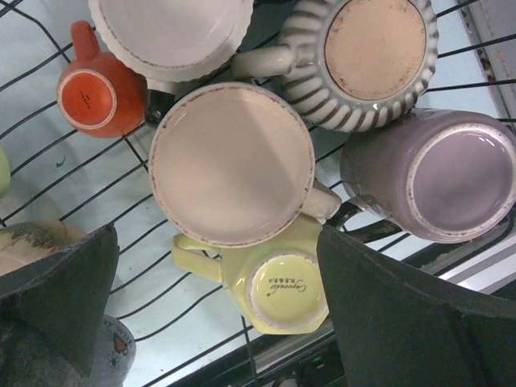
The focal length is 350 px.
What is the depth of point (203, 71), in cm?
18.6
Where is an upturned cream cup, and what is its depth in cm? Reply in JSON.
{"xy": [230, 165], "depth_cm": 15.3}
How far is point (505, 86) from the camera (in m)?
0.30
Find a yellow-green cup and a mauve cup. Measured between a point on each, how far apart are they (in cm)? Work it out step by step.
Yellow-green cup: at (283, 286), depth: about 19.6 cm
Mauve cup: at (440, 173), depth: about 20.8 cm
Difference in the image plane: about 11.7 cm
Depth difference = 20.8 - 19.6 = 1.2 cm
Total distance = sqrt(difference in the image plane^2 + depth difference^2) = sqrt(11.7^2 + 1.2^2) = 11.8 cm
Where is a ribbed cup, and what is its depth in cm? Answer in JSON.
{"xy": [372, 60], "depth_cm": 20.0}
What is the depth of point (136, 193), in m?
0.32
